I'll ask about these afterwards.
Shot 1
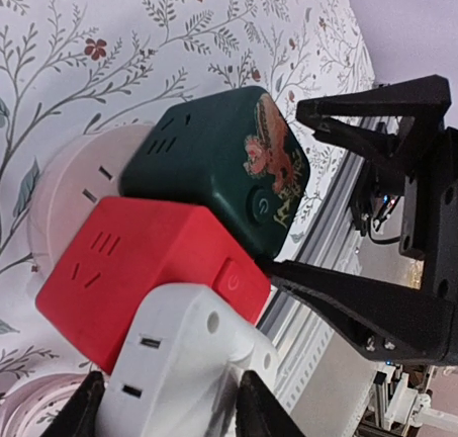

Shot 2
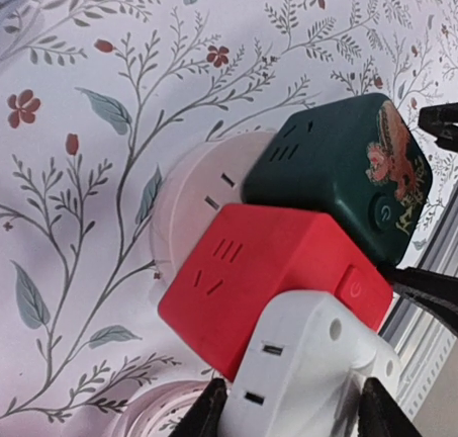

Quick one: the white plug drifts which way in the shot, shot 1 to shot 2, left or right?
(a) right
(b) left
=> (a)
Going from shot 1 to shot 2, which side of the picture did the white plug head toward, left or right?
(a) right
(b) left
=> (a)
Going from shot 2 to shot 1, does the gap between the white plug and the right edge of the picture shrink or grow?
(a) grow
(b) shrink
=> (a)
